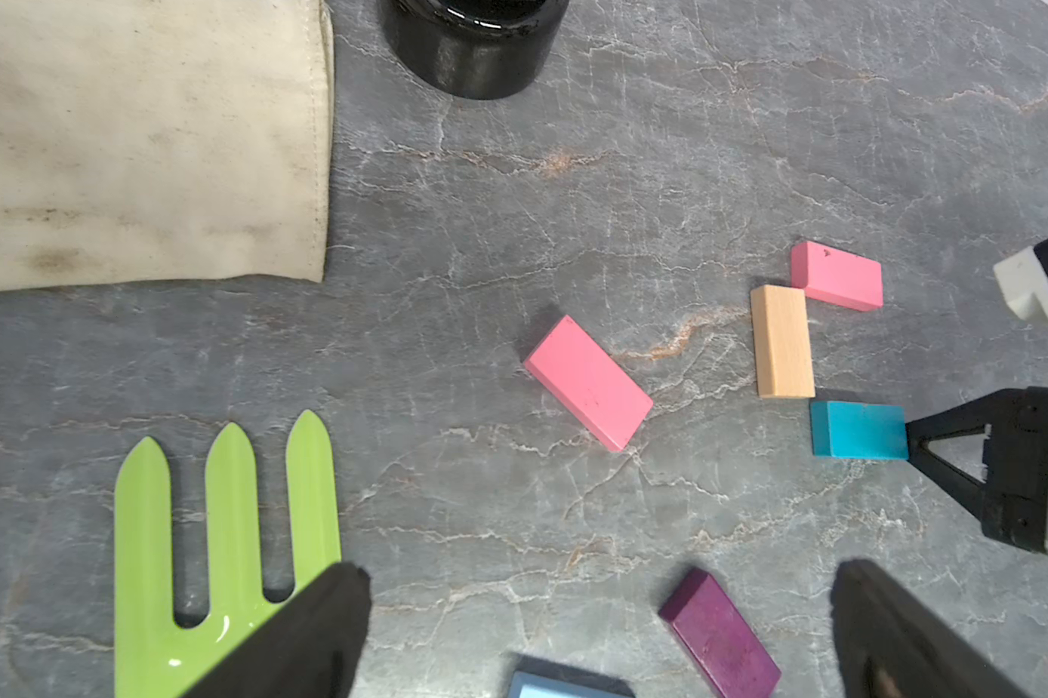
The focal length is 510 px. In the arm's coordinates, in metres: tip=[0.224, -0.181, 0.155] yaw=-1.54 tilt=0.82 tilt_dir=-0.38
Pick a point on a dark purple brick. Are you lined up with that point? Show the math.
Dark purple brick: pixel (720, 645)
Spot straight below the gripper: (461, 510)
Gap right in the image ~ 0.119 m
Gap up in the image ~ -0.059 m
Image right, in the arm's axes = (cos(yaw), sin(yaw)) = (cos(-1.54), sin(-1.54)) = (0.031, -1.000)
Image up, in the arm's axes = (-sin(yaw), cos(yaw)) = (1.000, 0.031)
Move = gap right * image right + gap up * image up = 0.119 * (0.031, -1.000) + (-0.059) * (1.000, 0.031) = (-0.055, -0.121) m
Target = tip + move = (0.224, -0.181) + (-0.055, -0.121) = (0.169, -0.302) m
Length of the move = sqrt((-0.055)**2 + (-0.121)**2) = 0.133 m
Lined up (within 0.02 m)? 0.133 >= 0.02, so no
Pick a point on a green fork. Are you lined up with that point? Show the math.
Green fork: pixel (228, 559)
Spot straight below the gripper: (461, 510)
Gap right in the image ~ -0.083 m
Gap up in the image ~ -0.012 m
Image right, in the arm's axes = (cos(yaw), sin(yaw)) = (cos(-1.54), sin(-1.54)) = (0.031, -1.000)
Image up, in the arm's axes = (-sin(yaw), cos(yaw)) = (1.000, 0.031)
Move = gap right * image right + gap up * image up = -0.083 * (0.031, -1.000) + (-0.012) * (1.000, 0.031) = (-0.015, 0.083) m
Target = tip + move = (0.224, -0.181) + (-0.015, 0.083) = (0.209, -0.098) m
Length of the move = sqrt((-0.015)**2 + 0.083**2) = 0.084 m
Lined up (within 0.02 m)? 0.084 >= 0.02, so no
